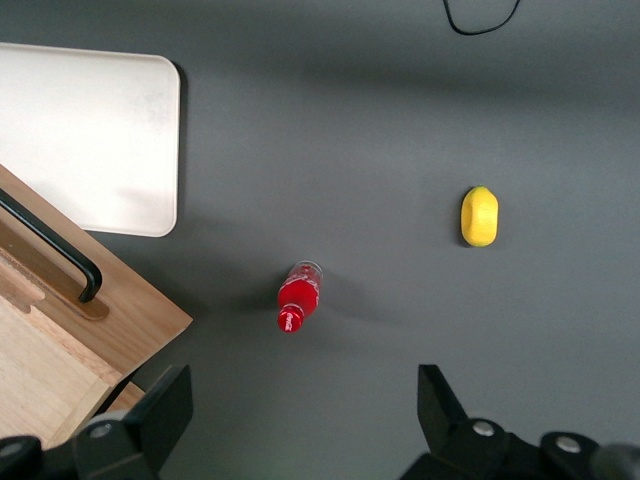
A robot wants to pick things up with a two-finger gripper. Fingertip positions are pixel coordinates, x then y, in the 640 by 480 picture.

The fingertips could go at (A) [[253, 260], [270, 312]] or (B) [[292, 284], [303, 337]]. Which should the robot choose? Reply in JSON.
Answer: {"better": "B", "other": "misses"}

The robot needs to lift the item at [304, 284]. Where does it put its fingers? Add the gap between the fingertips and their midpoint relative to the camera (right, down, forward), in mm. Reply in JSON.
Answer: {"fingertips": [[266, 310], [319, 305]], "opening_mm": 63, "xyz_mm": [-37, 79, 452]}

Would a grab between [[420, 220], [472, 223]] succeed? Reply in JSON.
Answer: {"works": false, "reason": "finger_hits_object"}

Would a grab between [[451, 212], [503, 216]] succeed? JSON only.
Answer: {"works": true}

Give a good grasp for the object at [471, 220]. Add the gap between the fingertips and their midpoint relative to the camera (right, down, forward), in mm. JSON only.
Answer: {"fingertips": [[455, 196], [500, 235]], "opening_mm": 88, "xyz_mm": [223, -35, 560]}

